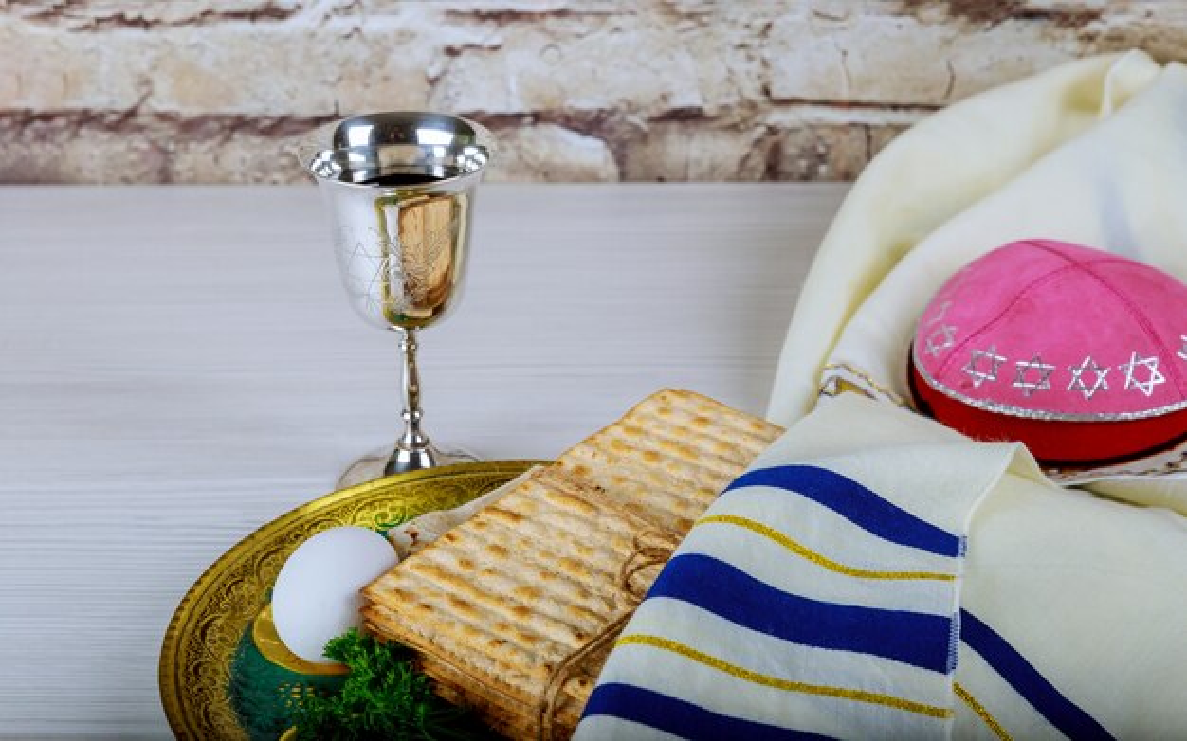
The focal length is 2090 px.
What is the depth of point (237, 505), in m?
0.895
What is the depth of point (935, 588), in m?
0.700
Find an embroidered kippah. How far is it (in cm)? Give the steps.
Position in the image: (1057, 353)
Endpoints: (916, 338), (1186, 366)
Apparent span = sqrt((1186 - 916)^2 + (366 - 338)^2) = 271 px
Real span: about 11.3 cm
Depth = focal length * real span / apparent span = 2090 * 11.3 / 271 = 87.1 cm
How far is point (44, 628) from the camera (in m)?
0.810
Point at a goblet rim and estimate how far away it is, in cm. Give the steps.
Position in the image: (448, 182)
Endpoints: (294, 152), (493, 154)
Apparent span = sqrt((493 - 294)^2 + (154 - 152)^2) = 199 px
Real span: about 8.3 cm
Depth = focal length * real span / apparent span = 2090 * 8.3 / 199 = 87.2 cm
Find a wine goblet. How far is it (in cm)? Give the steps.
Position in the image: (401, 237)
Endpoints: (397, 112), (404, 469)
Apparent span = sqrt((404 - 397)^2 + (469 - 112)^2) = 357 px
Real span: about 14.8 cm
Depth = focal length * real span / apparent span = 2090 * 14.8 / 357 = 86.6 cm
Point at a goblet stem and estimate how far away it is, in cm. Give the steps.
Position in the image: (412, 434)
Endpoints: (410, 330), (410, 469)
Apparent span = 469 - 330 = 139 px
Real span: about 6.1 cm
Depth = focal length * real span / apparent span = 2090 * 6.1 / 139 = 91.7 cm
